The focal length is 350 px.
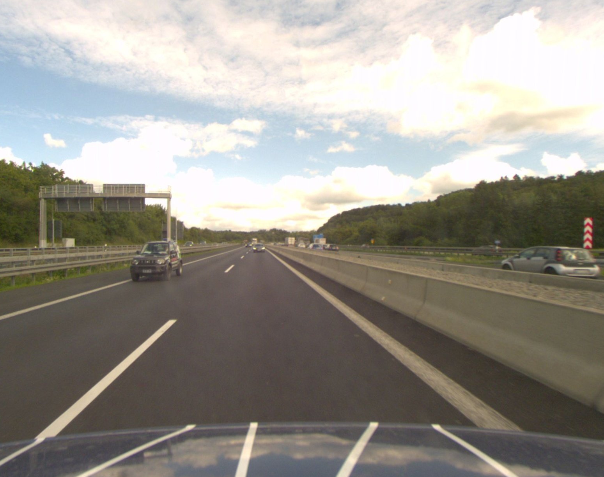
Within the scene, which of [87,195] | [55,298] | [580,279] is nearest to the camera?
[55,298]

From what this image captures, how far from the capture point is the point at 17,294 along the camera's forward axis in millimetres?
11177

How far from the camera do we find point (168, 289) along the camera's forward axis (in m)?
12.3

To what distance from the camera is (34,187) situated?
158 feet

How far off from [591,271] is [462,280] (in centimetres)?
722

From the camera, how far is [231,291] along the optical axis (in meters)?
11.9

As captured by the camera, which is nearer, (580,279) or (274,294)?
(274,294)

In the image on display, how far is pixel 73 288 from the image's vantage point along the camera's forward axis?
12.6 m

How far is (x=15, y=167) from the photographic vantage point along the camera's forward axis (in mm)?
45287

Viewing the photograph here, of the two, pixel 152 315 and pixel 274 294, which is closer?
pixel 152 315

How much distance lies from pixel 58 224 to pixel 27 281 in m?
37.5

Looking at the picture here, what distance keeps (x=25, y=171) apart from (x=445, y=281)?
59.8 meters

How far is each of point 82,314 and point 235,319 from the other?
3906mm

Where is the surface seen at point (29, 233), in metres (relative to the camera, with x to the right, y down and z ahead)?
(-36.34, -0.68, 42.28)

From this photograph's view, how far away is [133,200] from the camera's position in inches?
1703

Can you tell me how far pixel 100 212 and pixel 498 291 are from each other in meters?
71.5

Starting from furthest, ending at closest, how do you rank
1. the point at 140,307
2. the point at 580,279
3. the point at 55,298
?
1. the point at 580,279
2. the point at 55,298
3. the point at 140,307

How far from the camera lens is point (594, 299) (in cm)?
661

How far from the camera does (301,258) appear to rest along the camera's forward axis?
25575mm

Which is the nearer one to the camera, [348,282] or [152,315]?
[152,315]

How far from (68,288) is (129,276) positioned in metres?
4.13

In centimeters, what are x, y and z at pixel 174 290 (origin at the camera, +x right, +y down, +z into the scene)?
(-461, 186, 1194)

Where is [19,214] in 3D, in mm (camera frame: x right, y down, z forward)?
(-36205, -2987, 40472)
